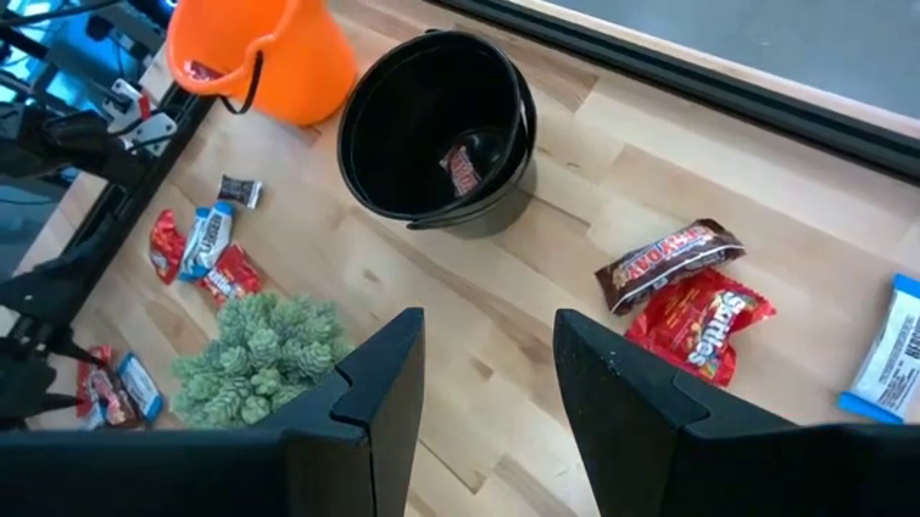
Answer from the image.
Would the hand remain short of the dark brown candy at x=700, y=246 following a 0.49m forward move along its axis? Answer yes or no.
No

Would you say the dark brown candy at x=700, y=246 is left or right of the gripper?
right

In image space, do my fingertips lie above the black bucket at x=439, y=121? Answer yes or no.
No

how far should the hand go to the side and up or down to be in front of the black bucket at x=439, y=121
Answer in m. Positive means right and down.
[-0.028, -0.020]

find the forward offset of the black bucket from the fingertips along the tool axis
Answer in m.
0.346

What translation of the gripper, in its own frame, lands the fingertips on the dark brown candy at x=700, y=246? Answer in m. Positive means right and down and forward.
[0.160, 0.053, 0.211]

